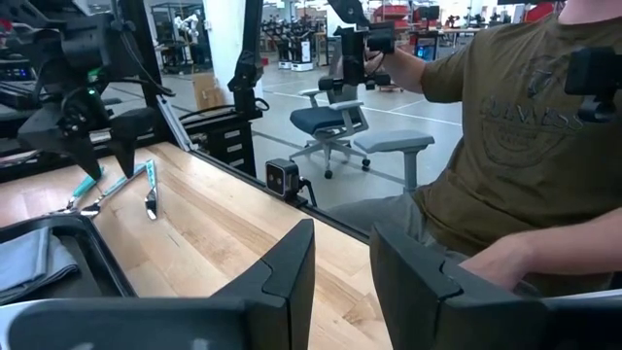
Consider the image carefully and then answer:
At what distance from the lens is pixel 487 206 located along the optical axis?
0.481 m

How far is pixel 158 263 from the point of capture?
340mm

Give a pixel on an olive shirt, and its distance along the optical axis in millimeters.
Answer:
(525, 126), 437 millimeters

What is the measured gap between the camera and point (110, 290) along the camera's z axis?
0.994 ft

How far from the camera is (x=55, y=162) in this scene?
583mm

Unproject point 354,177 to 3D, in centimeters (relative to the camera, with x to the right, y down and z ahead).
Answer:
(26.2, -0.2, 205.0)

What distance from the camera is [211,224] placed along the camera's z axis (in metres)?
0.403

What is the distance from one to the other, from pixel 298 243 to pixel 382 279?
1.08 inches

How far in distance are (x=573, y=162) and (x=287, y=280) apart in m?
0.474

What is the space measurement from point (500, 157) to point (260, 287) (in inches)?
19.63

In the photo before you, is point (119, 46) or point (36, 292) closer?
point (36, 292)

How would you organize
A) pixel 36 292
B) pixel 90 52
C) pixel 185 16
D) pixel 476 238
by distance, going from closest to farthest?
pixel 36 292 → pixel 90 52 → pixel 476 238 → pixel 185 16

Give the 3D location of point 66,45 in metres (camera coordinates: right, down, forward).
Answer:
(-0.299, -0.160, 0.376)

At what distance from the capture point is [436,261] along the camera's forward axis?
0.074m

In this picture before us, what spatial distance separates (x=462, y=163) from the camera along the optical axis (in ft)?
1.758

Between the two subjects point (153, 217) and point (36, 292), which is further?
point (153, 217)

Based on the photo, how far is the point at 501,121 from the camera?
1.513 feet

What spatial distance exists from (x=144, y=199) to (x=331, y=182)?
1.569 meters
